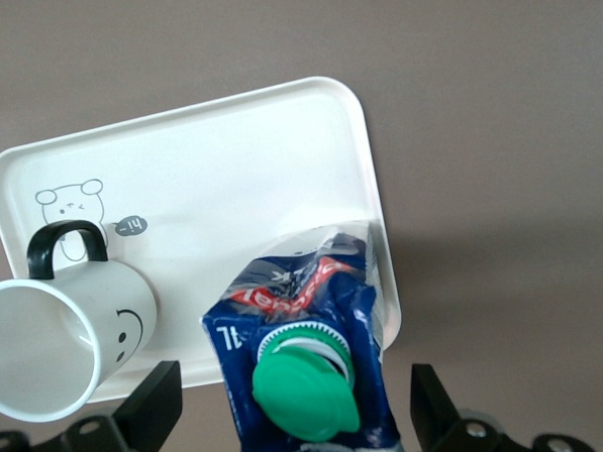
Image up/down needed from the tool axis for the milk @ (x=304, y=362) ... Up
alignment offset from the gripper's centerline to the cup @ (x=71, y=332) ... 20.1 cm to the left, 4.3 cm down
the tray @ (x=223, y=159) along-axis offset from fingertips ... 15.9 cm
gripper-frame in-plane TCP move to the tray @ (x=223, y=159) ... 6.9 cm to the left, 9.9 cm up
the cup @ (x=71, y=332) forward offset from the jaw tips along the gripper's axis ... 15.8 cm
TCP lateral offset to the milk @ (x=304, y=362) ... 0.4 cm to the right
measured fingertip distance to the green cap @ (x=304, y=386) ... 5.1 cm
